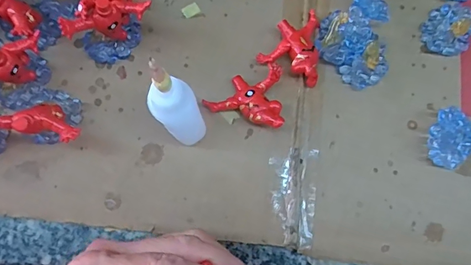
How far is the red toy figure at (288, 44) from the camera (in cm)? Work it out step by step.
Endpoints: (311, 9), (311, 88)
Actual size ≈ 4.9 cm
Size in pixels = 88 − 9 = 79 px
Focal length ≈ 420 px
Depth = focal length × actual size ÷ size in pixels = 420 × 4.9 ÷ 79 = 26.1 cm
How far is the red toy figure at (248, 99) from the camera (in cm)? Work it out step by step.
Endpoints: (202, 104), (281, 104)
Actual size ≈ 4.8 cm
Size in pixels = 281 − 202 = 79 px
Depth = focal length × actual size ÷ size in pixels = 420 × 4.8 ÷ 79 = 25.5 cm
